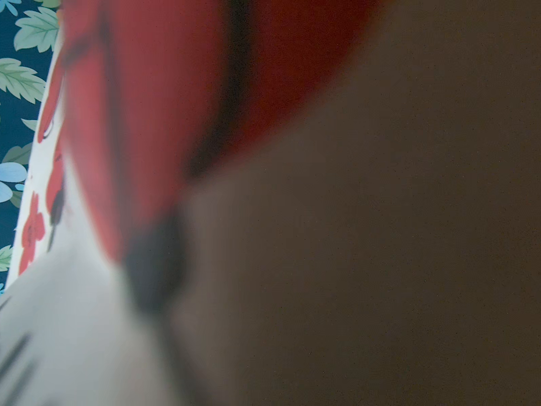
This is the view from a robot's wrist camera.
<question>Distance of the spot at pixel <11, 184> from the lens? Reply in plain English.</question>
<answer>That's 14.7 inches.</answer>
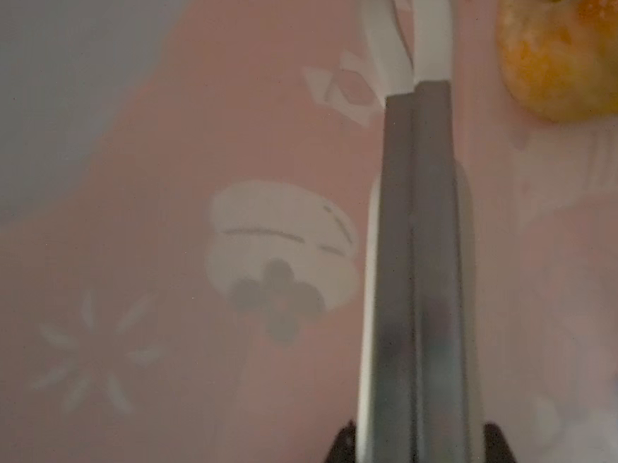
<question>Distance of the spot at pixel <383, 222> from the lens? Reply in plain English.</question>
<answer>That's 3.3 inches.</answer>
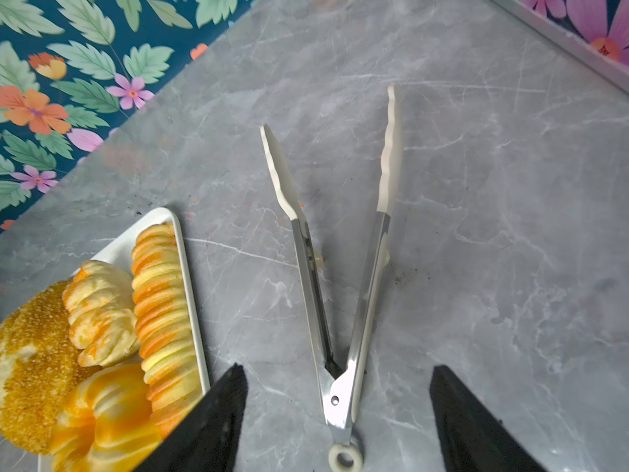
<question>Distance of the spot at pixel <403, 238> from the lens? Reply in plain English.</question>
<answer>That's 8.3 inches.</answer>
